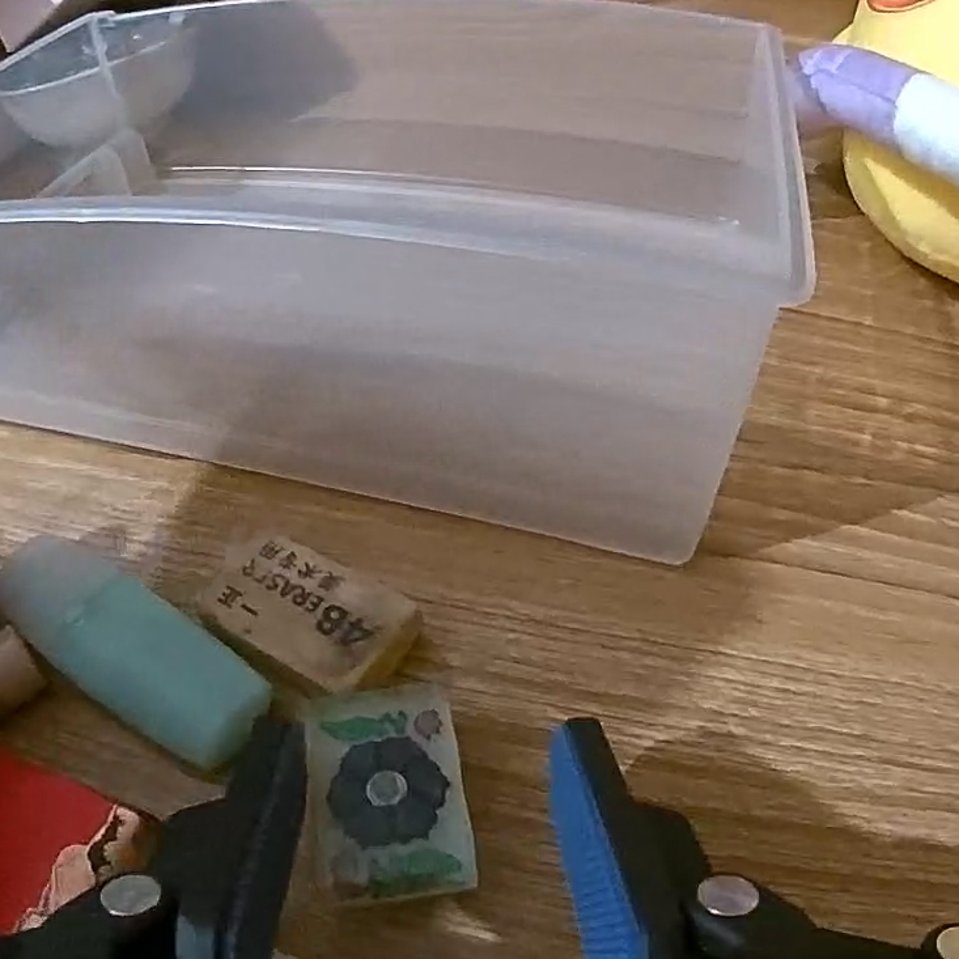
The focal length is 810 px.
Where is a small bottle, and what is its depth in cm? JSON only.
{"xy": [135, 658], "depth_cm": 14.6}
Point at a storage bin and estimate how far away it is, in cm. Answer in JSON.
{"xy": [330, 292], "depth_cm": 13.5}
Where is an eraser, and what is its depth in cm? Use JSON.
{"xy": [313, 611], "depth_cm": 15.2}
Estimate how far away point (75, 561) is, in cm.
16.2
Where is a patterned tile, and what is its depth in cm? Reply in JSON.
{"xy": [395, 806], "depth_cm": 12.6}
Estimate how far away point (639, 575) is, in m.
0.165
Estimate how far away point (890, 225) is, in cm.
20.8
